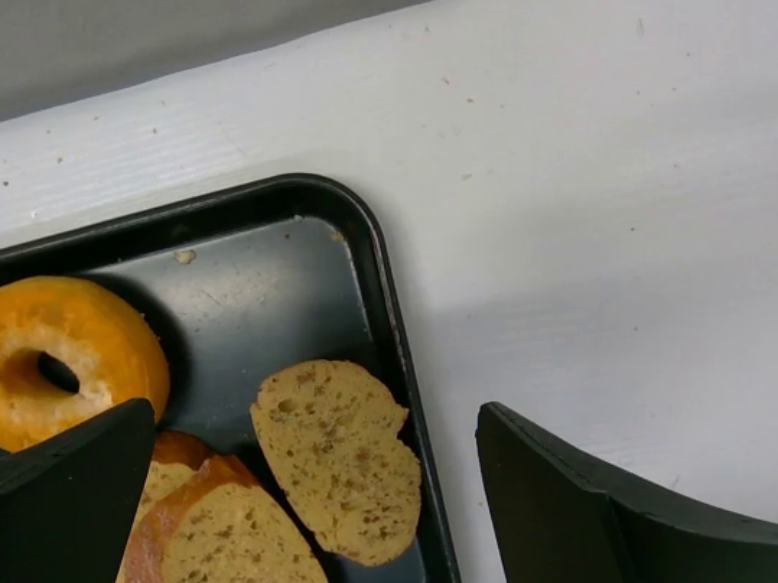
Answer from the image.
> Would moving the gripper 1 inch in its pointing direction leave it still before the bagel located at (67, 318)? Return a boolean.
True
> How far is it from the fingertips to the seeded bread slice located at (326, 419), in inches? Use a full sentence.
The gap from the gripper tips to the seeded bread slice located at (326, 419) is around 3.6 inches.
> How far sideways must you move the gripper to be aligned with the bagel located at (67, 318), in inches? Use a full sentence.
The arm's lateral step to align the jaws with the bagel located at (67, 318) is 4.3 inches to the left.
